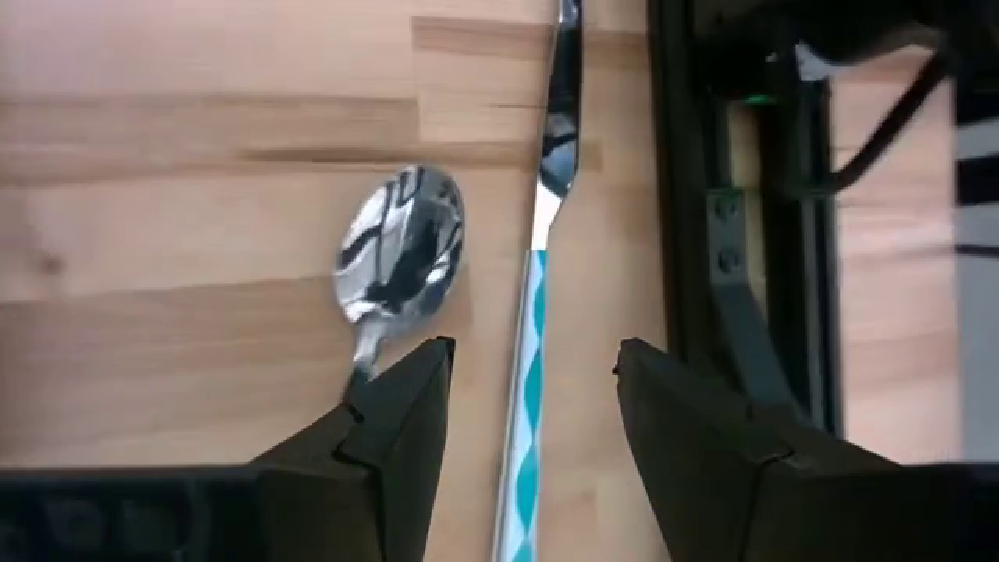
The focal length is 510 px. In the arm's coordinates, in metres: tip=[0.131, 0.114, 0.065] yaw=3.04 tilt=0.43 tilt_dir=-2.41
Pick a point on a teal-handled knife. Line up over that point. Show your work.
Teal-handled knife: pixel (539, 266)
Spot straight below the gripper: (460, 323)
Offset right in the image ≈ 0.030 m
Offset up in the image ≈ 0.021 m
Image right, in the arm's axes = (cos(yaw), sin(yaw)) = (cos(3.04), sin(3.04)) = (-0.995, 0.101)
Image up, in the arm's axes = (-sin(yaw), cos(yaw)) = (-0.101, -0.995)
Move = offset right * image right + offset up * image up = 0.030 * (-0.995, 0.101) + 0.021 * (-0.101, -0.995) = (-0.032, -0.018) m
New position = tip + move = (0.131, 0.114) + (-0.032, -0.018) = (0.099, 0.096) m
Length of the move = sqrt((-0.032)^2 + (-0.018)^2) = 0.037 m
Lined up already (within 0.02 m)? 0.037 >= 0.02, so no
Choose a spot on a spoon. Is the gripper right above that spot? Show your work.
Spoon: pixel (401, 258)
Spot straight below the gripper: (460, 323)
Offset right in the image ≈ -0.023 m
Offset up in the image ≈ 0.024 m
Image right, in the arm's axes = (cos(yaw), sin(yaw)) = (cos(3.04), sin(3.04)) = (-0.995, 0.101)
Image up, in the arm's axes = (-sin(yaw), cos(yaw)) = (-0.101, -0.995)
Move = offset right * image right + offset up * image up = -0.023 * (-0.995, 0.101) + 0.024 * (-0.101, -0.995) = (0.020, -0.026) m
New position = tip + move = (0.131, 0.114) + (0.020, -0.026) = (0.151, 0.088) m
Length of the move = sqrt(0.020^2 + (-0.026)^2) = 0.033 m
Lined up (within 0.02 m)? 0.033 >= 0.02, so no
